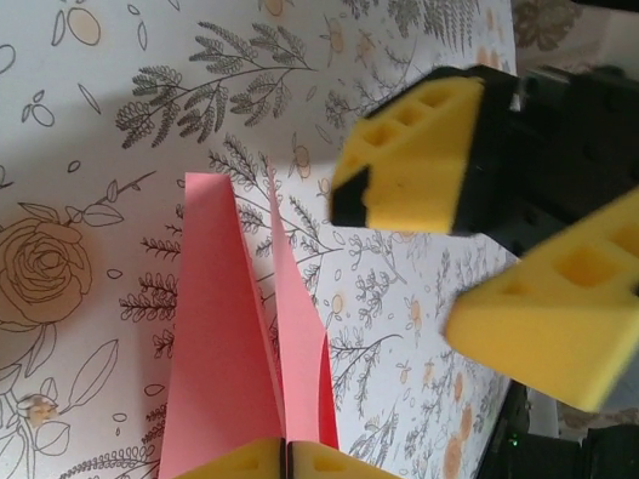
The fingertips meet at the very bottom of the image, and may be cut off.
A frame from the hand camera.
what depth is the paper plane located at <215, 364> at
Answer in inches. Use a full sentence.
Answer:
Looking through the camera, the paper plane located at <215, 364> is about 6.0 inches away.
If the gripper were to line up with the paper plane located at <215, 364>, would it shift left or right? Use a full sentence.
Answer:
To bring the tool in line with the paper plane located at <215, 364>, nudge it left.
